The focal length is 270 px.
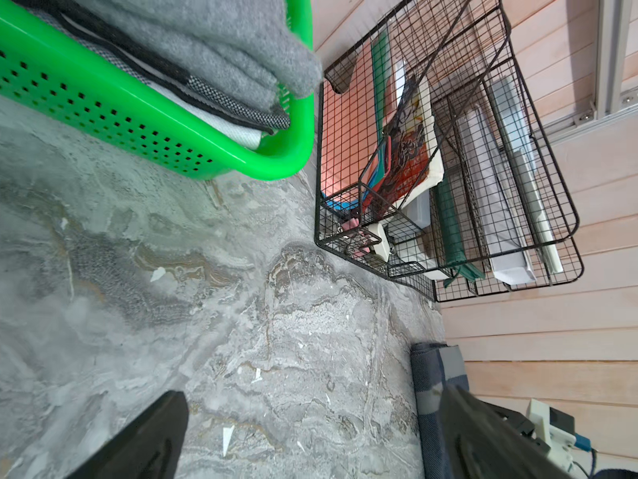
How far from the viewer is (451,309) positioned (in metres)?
0.67

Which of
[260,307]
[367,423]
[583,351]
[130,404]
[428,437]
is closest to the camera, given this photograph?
[130,404]

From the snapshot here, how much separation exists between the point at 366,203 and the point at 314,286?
0.13m

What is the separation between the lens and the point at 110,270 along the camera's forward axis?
0.18 meters

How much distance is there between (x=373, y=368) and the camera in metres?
0.37

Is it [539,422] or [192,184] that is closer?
[192,184]

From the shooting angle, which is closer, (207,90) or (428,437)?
(207,90)

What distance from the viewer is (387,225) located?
412mm

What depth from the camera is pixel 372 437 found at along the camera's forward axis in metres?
0.33

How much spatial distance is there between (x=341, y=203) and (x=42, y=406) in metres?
0.31

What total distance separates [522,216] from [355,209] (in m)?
0.23

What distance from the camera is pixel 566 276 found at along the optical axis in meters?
0.55

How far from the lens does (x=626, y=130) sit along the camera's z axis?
534 mm

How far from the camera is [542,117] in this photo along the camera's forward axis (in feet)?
1.94

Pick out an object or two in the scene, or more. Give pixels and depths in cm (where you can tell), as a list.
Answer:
- black wire organiser [455,166]
- bright green basket [103,103]
- grey folded scarf [229,40]: 15.1 cm

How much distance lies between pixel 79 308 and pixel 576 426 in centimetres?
75.6

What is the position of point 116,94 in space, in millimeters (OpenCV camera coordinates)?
(-89, -60, 117)

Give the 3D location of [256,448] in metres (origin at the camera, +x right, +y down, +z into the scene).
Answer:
(-0.053, 0.163, 0.220)
